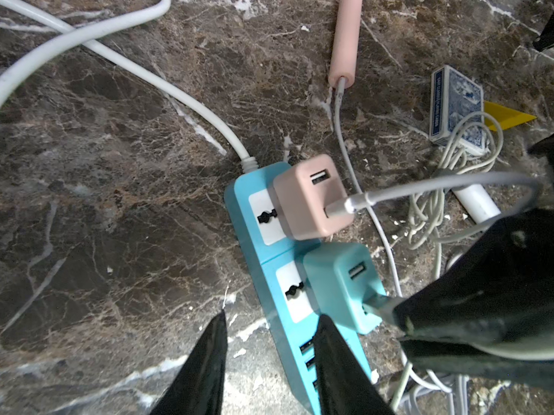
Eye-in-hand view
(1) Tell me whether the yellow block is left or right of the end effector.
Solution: The yellow block? right.
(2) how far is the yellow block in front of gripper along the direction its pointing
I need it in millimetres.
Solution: Approx. 246 millimeters.
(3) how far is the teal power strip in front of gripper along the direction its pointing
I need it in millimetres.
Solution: That'd be 68 millimeters.
